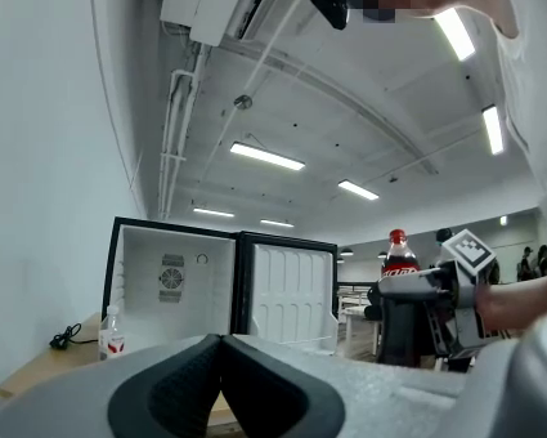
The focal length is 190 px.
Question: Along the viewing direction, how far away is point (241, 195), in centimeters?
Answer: 610.9 centimeters

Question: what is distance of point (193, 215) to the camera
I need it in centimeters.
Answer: 543.9 centimeters

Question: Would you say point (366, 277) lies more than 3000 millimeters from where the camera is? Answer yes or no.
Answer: yes

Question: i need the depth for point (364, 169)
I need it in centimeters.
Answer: 470.6 centimeters

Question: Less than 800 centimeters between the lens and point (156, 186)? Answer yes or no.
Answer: yes

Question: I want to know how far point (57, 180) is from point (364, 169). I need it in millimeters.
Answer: 5323 millimeters

